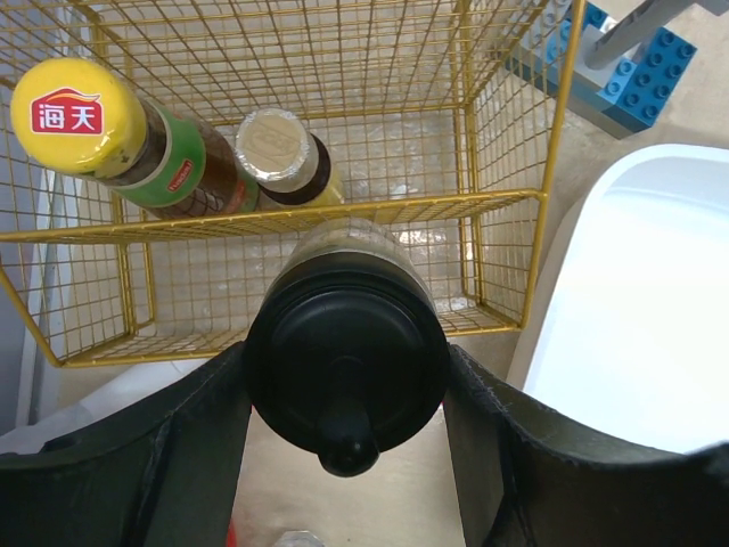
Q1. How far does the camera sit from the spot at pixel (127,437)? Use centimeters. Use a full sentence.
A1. From where the picture was taken, the spot at pixel (127,437) is about 7 centimeters away.

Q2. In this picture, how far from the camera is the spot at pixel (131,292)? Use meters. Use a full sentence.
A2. Looking through the camera, the spot at pixel (131,292) is about 0.31 meters away.

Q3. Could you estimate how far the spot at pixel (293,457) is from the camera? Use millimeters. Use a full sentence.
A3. The distance from the camera to the spot at pixel (293,457) is 368 millimeters.

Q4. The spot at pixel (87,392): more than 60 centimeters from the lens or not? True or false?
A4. false

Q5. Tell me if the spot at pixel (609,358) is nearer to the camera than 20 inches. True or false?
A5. true

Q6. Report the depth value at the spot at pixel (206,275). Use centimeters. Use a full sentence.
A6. The spot at pixel (206,275) has a depth from the camera of 35 centimeters.

